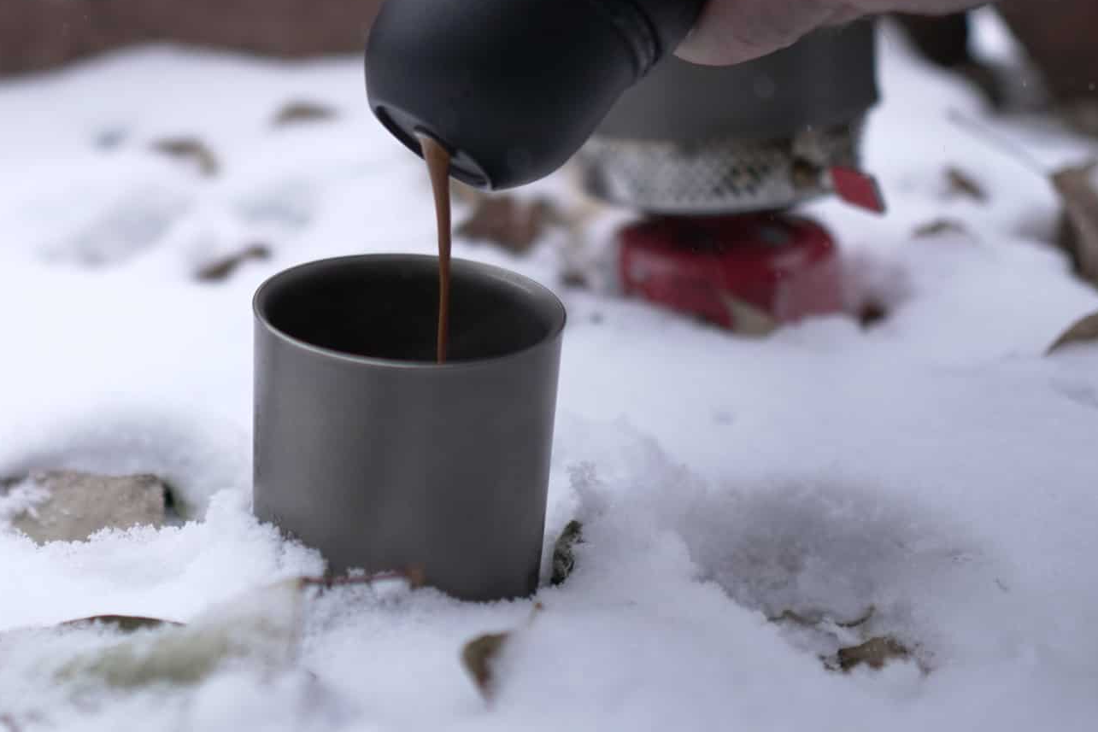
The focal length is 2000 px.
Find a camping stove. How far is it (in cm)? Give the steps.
Position in the image: (739, 178)
Endpoints: (643, 296), (865, 22)
Span in pixels = √((865 − 643)² + (296 − 22)²) = 353 px
True span ≈ 11.8 cm
Distance = focal length × true span ÷ span in pixels = 2000 × 11.8 ÷ 353 = 66.9 cm
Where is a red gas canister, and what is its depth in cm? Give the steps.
Position in the image: (733, 265)
Endpoints: (619, 256), (840, 272)
Span in pixels = √((840 − 619)² + (272 − 256)²) = 222 px
True span ≈ 7.6 cm
Distance = focal length × true span ÷ span in pixels = 2000 × 7.6 ÷ 222 = 68.5 cm
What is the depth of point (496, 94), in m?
0.454
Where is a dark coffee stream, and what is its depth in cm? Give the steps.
Position in the image: (443, 233)
Endpoints: (430, 137), (443, 361)
Span in pixels = √((443 − 430)² + (361 − 137)²) = 224 px
True span ≈ 5.5 cm
Distance = focal length × true span ÷ span in pixels = 2000 × 5.5 ÷ 224 = 49.1 cm
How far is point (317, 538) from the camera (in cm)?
49.1
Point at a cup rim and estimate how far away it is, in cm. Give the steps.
Position in the image: (395, 258)
Endpoints: (252, 307), (566, 315)
Span in pixels = √((566 − 252)² + (315 − 307)²) = 314 px
True span ≈ 8.2 cm
Distance = focal length × true span ÷ span in pixels = 2000 × 8.2 ÷ 314 = 52.2 cm
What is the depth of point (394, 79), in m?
0.461
